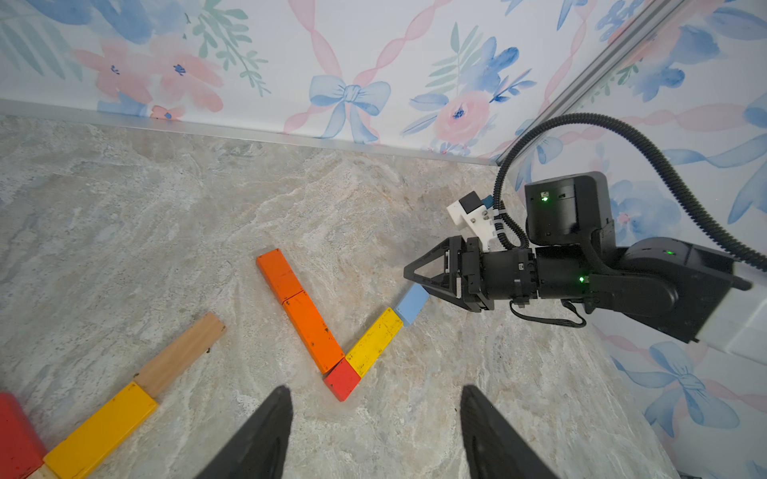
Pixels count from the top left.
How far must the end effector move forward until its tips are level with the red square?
Only counting the approach direction, the red square is forward of the fingertip plane by 14.2 centimetres.
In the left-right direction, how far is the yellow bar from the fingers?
Lining my fingers up with the yellow bar takes a sideways move of 0.5 centimetres left.
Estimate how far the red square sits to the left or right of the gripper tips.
Compared with the fingertips, the red square sits off to the side by 4.1 centimetres left.
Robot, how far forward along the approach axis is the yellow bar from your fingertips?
The yellow bar lies ahead of the gripper tips, along the gripper axis, by 18.6 centimetres.
